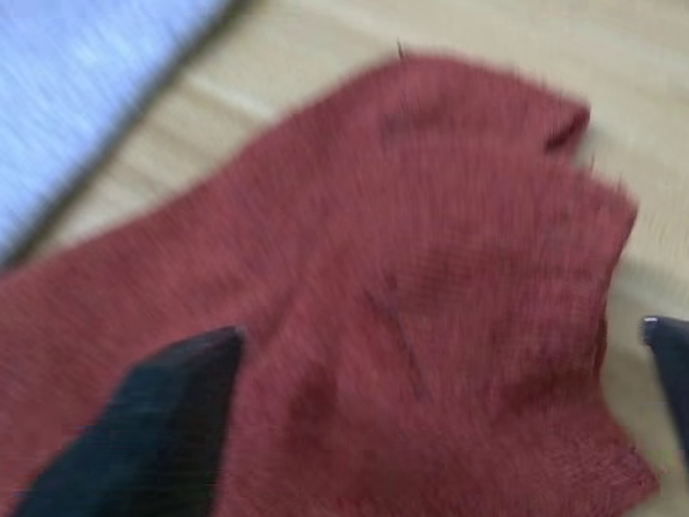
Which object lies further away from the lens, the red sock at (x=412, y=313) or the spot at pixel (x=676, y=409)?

The red sock at (x=412, y=313).

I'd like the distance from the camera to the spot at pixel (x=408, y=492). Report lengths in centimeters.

12.0 cm.

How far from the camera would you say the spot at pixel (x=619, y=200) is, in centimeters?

13.3 cm.

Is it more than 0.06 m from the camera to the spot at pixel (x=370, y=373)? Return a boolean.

True

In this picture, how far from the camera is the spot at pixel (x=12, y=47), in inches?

8.1 in.

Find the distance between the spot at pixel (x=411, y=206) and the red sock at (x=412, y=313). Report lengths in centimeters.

2.7 cm.

